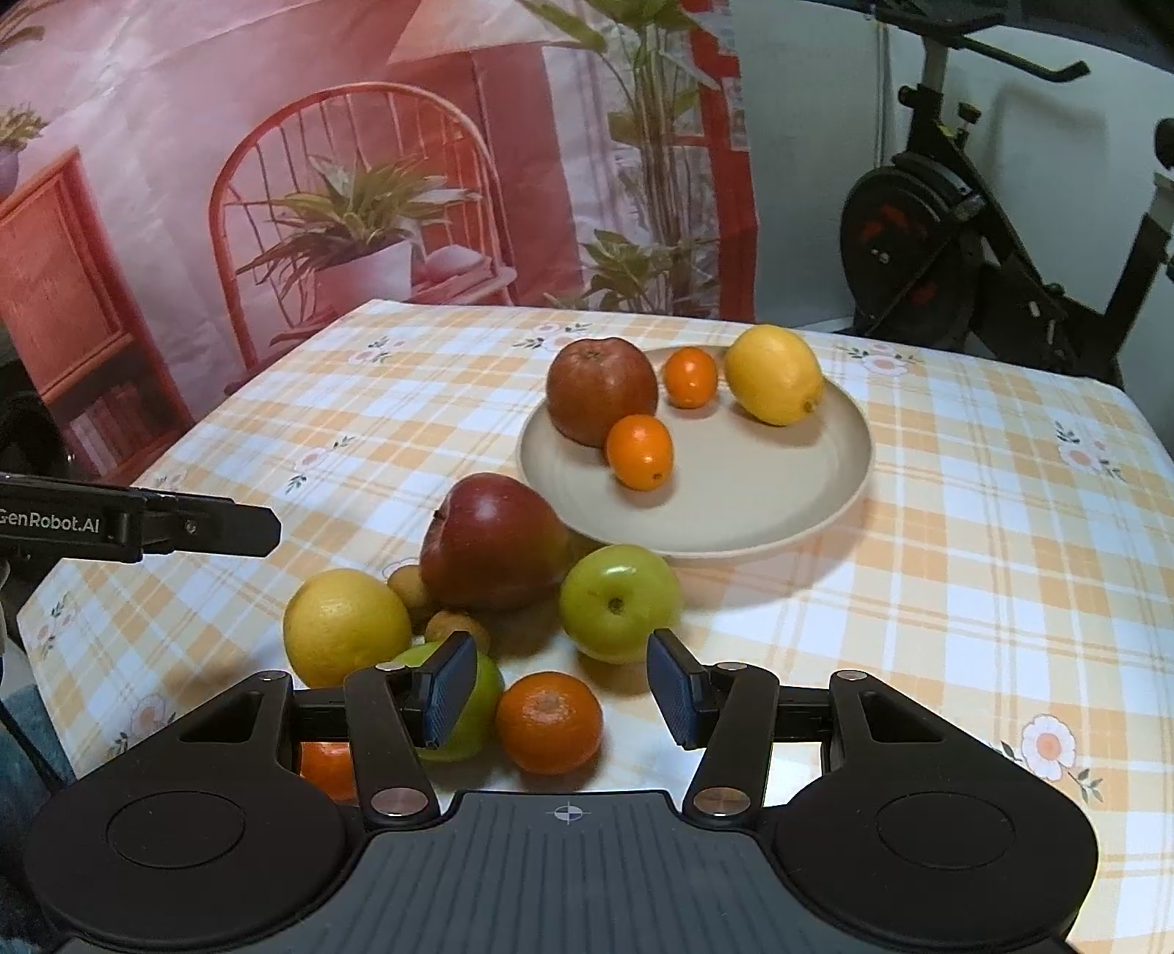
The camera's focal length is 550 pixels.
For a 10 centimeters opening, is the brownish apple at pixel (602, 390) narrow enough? Yes
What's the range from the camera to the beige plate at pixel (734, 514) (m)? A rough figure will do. ~0.27 meters
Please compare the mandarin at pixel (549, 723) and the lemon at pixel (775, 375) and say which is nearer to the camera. The mandarin
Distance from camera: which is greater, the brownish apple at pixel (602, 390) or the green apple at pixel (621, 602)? The brownish apple
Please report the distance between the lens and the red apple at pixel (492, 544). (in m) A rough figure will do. ~0.21 meters
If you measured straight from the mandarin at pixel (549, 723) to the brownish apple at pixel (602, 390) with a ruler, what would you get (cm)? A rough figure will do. ~18 centimeters
